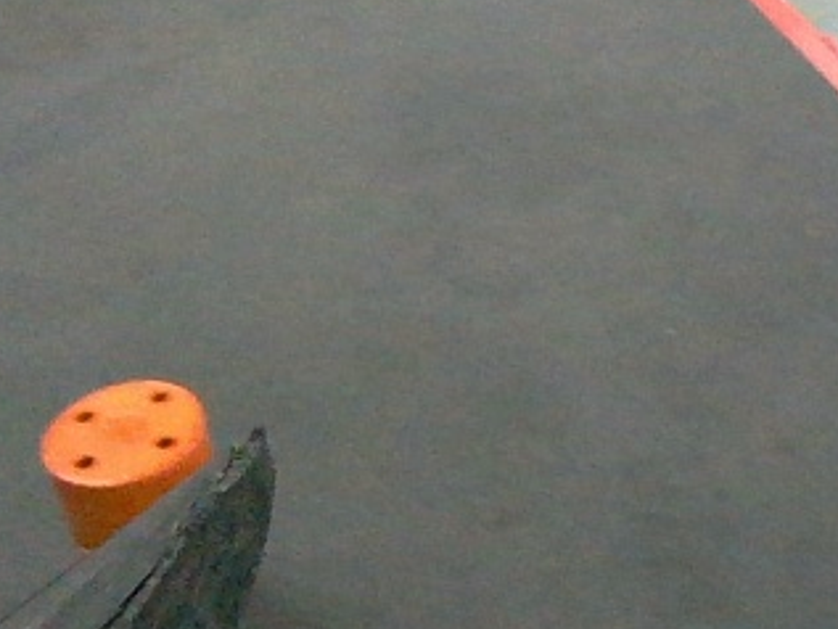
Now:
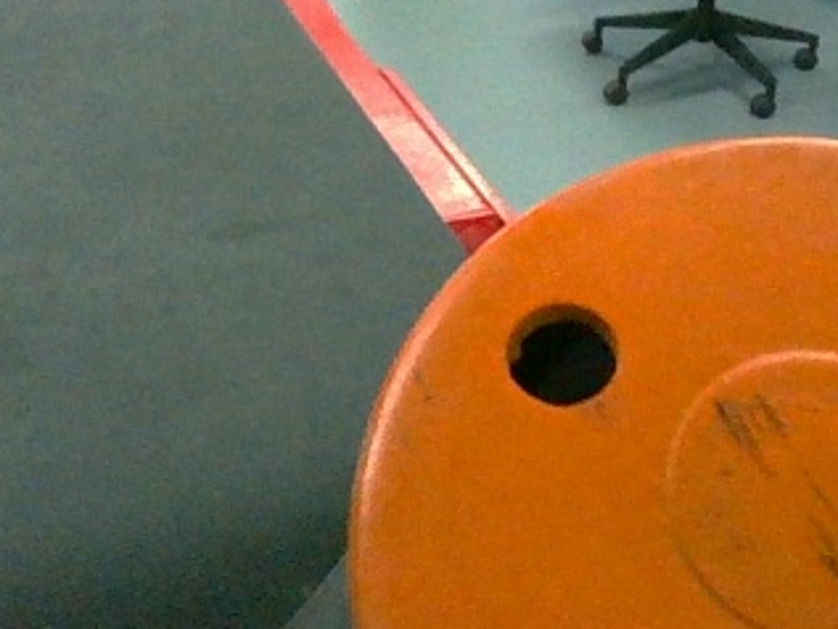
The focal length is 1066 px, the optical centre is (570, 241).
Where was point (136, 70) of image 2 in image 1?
[698, 161]
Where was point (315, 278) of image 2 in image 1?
out of view
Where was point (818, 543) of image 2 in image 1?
out of view
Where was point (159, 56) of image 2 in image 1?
[719, 145]
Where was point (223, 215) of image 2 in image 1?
out of view
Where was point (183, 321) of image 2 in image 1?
out of view
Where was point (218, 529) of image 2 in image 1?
out of view
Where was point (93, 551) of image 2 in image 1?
out of view
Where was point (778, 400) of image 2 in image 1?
out of view
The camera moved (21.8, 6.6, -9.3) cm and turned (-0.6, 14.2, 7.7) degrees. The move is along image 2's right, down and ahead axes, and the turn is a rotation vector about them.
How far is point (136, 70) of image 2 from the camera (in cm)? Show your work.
In image 1: (698, 161)
Lens distortion: small
Corrected for the turn = (698, 161) rotated by (0.6, -14.2, -7.7) degrees = (420, 151)
Disparity in x = 420 − 136 = 284 px
Pixels from centre = 420 − 570 = -150 px
Depth = (focal length × move right − pixels from centre × move ahead) / disparity = (1066 × 21.8 − (-150) × (-9.3)) / 284 = (23238.8 − 1395) / 284 = 21843.8 / 284 = 76.9 cm
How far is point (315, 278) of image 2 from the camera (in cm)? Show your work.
In image 1: out of view, so can't triangulate
Depth ≈ 53.1 cm
